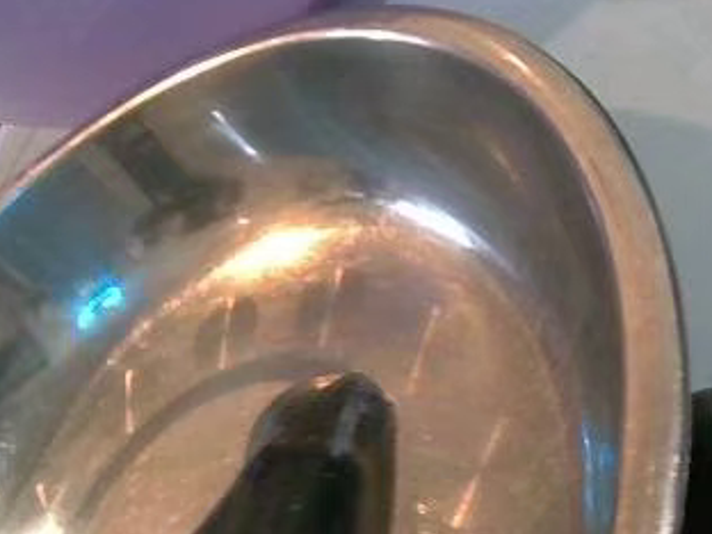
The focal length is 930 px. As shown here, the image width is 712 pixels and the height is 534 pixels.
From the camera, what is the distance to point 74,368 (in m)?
0.192

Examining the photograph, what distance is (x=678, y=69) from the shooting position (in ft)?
0.463

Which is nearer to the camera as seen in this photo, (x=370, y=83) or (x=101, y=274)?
(x=370, y=83)

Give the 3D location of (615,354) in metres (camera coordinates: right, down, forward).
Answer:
(0.025, 0.008, 0.087)

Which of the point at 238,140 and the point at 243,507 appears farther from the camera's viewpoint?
the point at 238,140

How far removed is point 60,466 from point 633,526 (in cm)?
14.0

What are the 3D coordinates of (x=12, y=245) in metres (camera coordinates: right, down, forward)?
(-0.066, -0.004, 0.188)

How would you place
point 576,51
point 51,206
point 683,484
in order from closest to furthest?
1. point 683,484
2. point 576,51
3. point 51,206

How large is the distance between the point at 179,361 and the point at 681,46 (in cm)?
10.6

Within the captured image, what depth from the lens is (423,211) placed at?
0.506ft

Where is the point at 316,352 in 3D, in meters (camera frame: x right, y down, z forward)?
(-0.007, 0.015, 0.161)

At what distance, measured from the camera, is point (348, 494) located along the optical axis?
0.253 ft

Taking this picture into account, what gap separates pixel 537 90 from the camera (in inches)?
4.51

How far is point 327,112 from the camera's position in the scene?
0.159 meters

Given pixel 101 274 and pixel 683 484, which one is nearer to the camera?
pixel 683 484

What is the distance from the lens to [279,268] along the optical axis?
0.175 m

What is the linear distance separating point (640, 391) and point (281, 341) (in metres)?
0.097

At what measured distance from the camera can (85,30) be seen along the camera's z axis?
165 millimetres

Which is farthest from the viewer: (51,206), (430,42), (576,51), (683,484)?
(51,206)

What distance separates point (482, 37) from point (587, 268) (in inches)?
1.51

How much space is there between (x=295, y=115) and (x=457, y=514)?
7.7cm

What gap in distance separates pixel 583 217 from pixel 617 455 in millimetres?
35

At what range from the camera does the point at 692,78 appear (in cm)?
13.8
